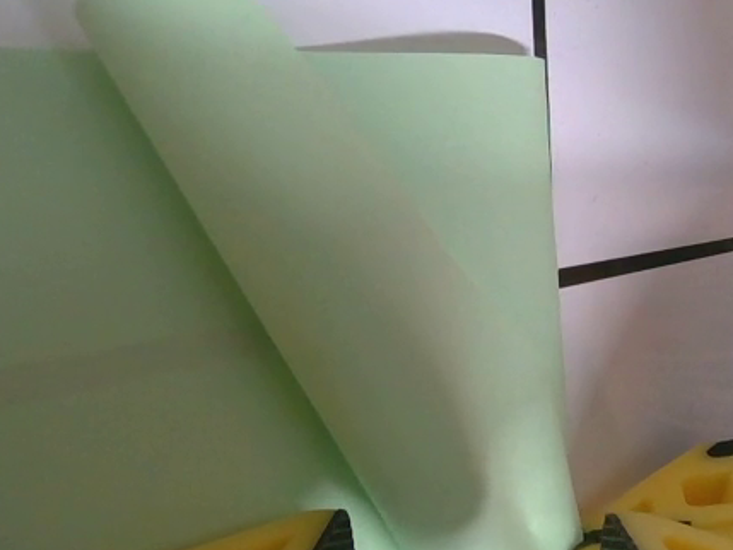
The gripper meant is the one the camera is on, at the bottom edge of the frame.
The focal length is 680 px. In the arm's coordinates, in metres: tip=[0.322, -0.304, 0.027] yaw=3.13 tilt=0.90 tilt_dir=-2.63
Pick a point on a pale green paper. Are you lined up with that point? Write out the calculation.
Pale green paper: at (429, 381)
Going straight down, the gripper lands at: (389, 508)
Error right in the picture ≈ 0.007 m
Error up in the picture ≈ 0.020 m
Picture right, in the arm's axes = (cos(yaw), sin(yaw)) = (cos(3.13), sin(3.13)) = (-1.000, 0.012)
Picture up, in the arm's axes = (-sin(yaw), cos(yaw)) = (-0.012, -1.000)
Move = error right × picture right + error up × picture up = 0.007 × (-1.000, 0.012) + 0.020 × (-0.012, -1.000) = (-0.007, -0.020) m
Target = tip + move = (0.322, -0.304) + (-0.007, -0.020) = (0.315, -0.324) m
Distance to move = √((-0.007)² + (-0.020)²) = 0.021 m
Lined up (within 0.02 m)? 0.021 ≥ 0.02, so no
